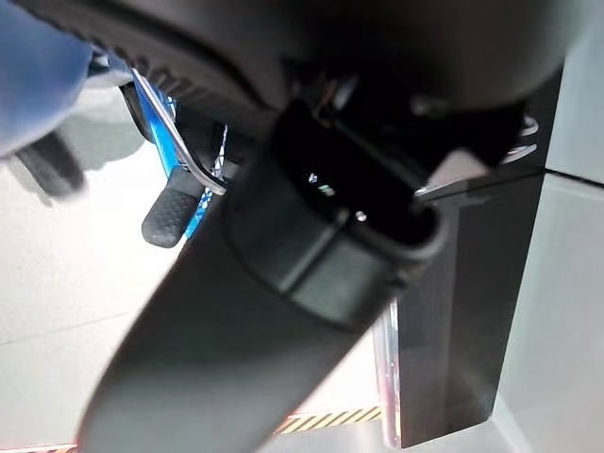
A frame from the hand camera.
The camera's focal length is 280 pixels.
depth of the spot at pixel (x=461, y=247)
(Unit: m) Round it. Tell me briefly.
0.49 meters from the camera.
